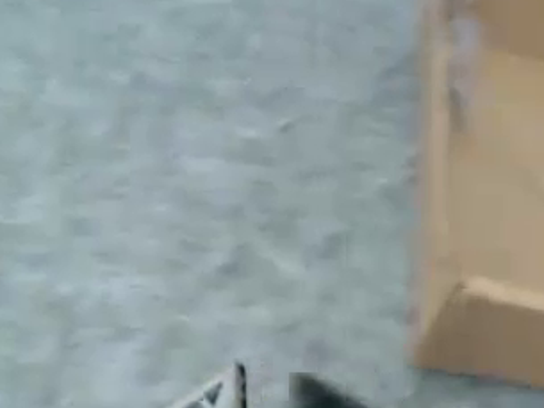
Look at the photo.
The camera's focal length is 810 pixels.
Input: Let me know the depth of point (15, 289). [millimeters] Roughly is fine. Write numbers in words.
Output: Two hundred eight millimetres
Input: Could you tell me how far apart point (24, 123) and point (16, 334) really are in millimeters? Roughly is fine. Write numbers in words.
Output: Seventy-two millimetres
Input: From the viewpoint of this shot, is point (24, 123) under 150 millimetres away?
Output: Nope
